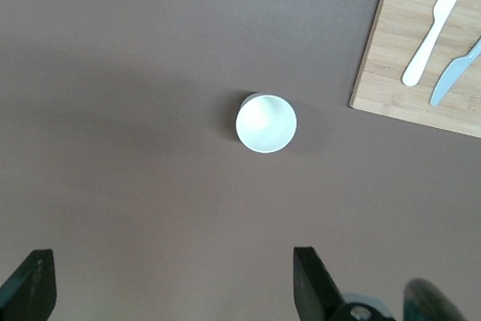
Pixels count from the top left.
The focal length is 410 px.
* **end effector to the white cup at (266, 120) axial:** 430 mm
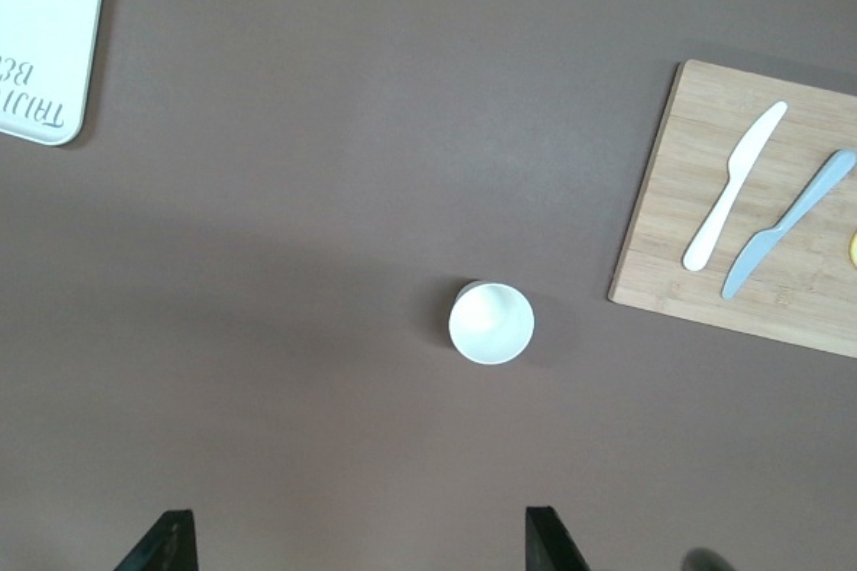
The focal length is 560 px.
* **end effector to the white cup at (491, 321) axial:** 424 mm
